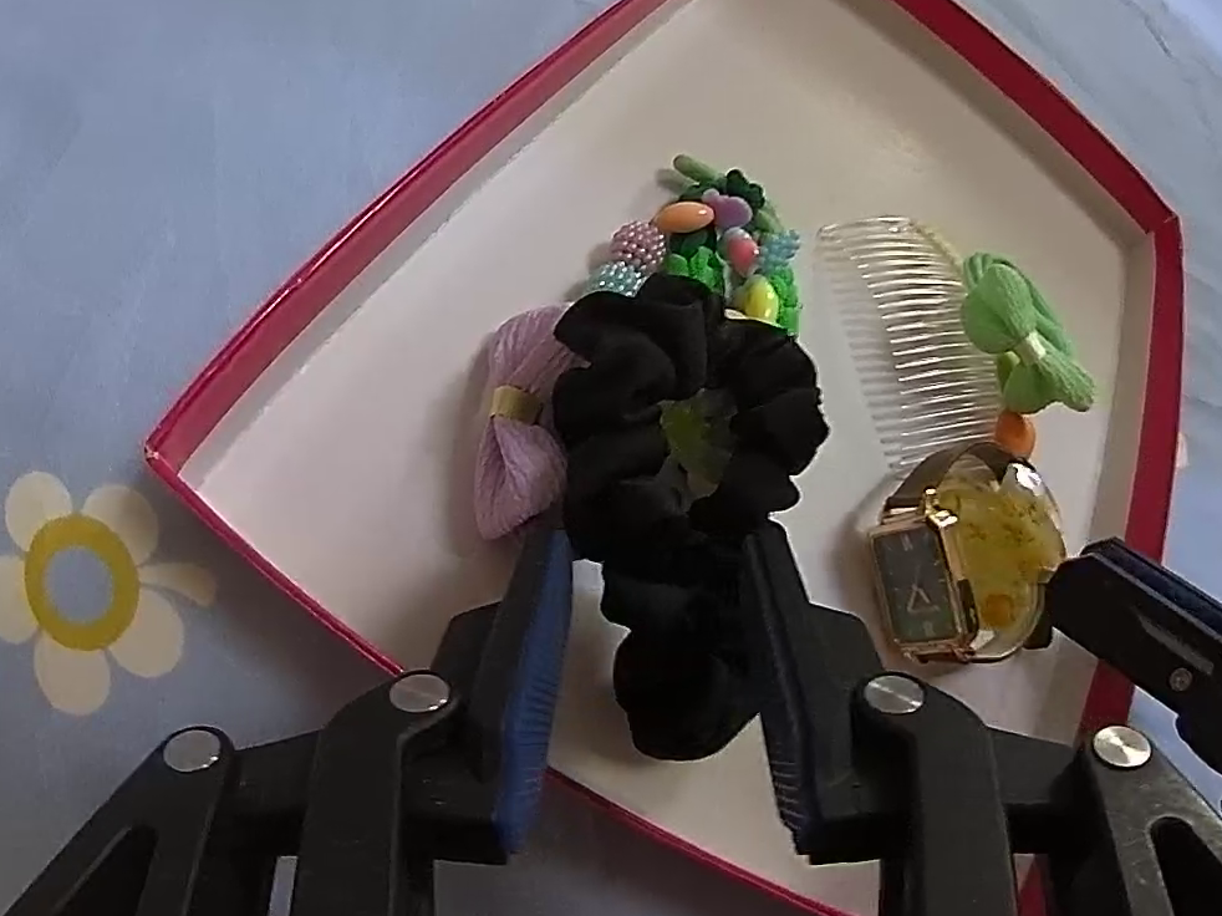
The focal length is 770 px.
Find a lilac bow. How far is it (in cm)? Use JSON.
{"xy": [517, 439], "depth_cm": 14.0}
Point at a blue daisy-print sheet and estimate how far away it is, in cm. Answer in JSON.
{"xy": [131, 35], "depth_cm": 16.1}
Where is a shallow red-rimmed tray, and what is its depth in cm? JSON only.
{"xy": [1166, 334], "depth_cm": 23.7}
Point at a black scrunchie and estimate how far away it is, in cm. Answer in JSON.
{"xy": [691, 433], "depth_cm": 14.8}
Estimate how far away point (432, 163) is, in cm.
14.7
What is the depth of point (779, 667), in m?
0.088
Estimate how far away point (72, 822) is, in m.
0.093
